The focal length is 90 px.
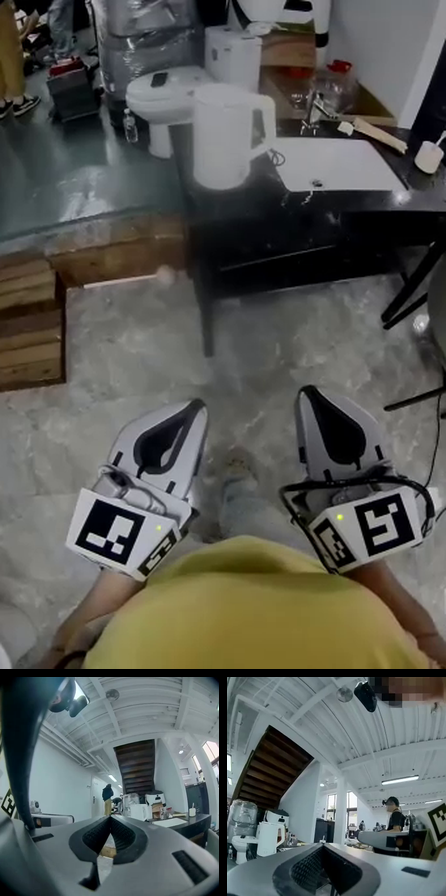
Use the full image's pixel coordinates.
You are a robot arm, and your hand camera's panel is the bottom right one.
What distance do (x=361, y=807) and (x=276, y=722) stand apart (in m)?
5.383

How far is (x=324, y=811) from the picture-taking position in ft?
15.321

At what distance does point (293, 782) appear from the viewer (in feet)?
7.665

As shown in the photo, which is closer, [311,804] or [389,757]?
[311,804]

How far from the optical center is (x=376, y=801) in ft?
16.211

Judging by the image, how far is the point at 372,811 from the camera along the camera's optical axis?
5562 millimetres

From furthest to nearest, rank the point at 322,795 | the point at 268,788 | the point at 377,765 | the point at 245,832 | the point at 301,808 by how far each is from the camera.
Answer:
the point at 322,795 → the point at 377,765 → the point at 268,788 → the point at 301,808 → the point at 245,832

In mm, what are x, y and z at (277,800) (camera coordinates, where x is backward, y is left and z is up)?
(-2487, 1938, -425)

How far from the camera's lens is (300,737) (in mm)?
1562

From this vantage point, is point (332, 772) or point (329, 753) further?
point (332, 772)

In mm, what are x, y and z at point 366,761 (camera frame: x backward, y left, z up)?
(-2234, -758, 628)

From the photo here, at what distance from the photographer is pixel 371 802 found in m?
4.913

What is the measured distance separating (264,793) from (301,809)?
4.787 feet

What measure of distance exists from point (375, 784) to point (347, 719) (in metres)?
2.759

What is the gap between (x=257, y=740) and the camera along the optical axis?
1416mm

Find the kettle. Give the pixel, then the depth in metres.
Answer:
(270,839), 0.469 metres

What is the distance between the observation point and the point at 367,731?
5.581 feet

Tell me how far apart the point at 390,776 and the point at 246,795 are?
185.62 inches
